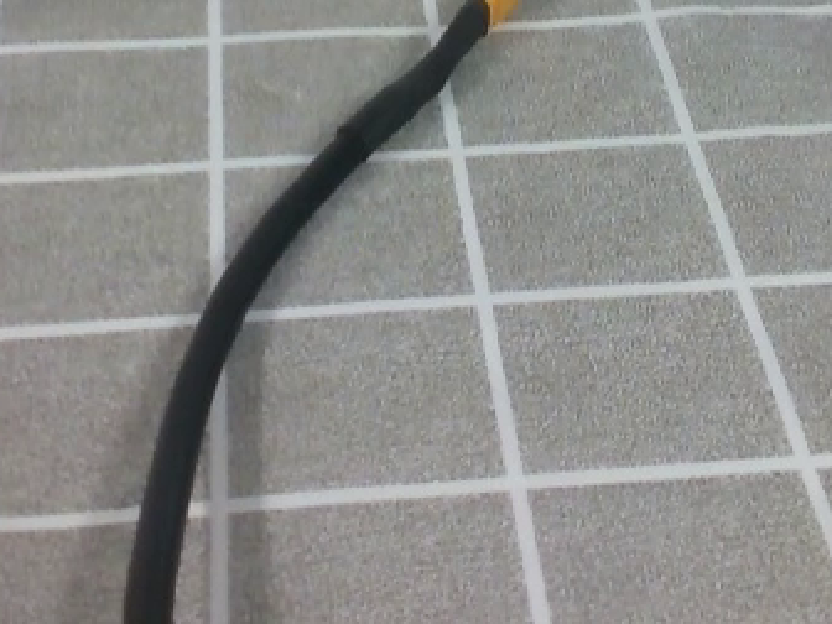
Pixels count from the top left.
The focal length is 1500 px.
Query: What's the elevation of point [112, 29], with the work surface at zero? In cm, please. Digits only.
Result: 0.0
